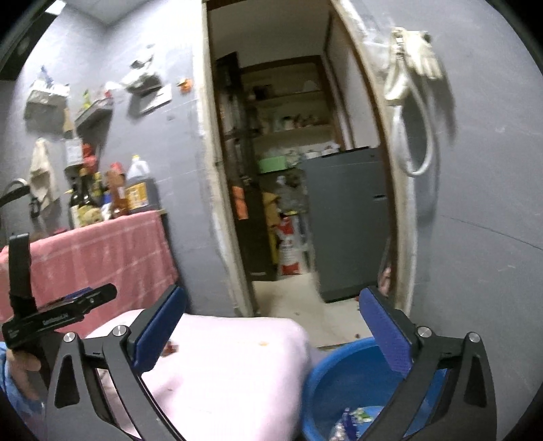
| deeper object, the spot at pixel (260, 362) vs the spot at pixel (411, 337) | The spot at pixel (260, 362). |
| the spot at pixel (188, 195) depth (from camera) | 769 mm. |
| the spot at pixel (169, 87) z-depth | 679 mm. |
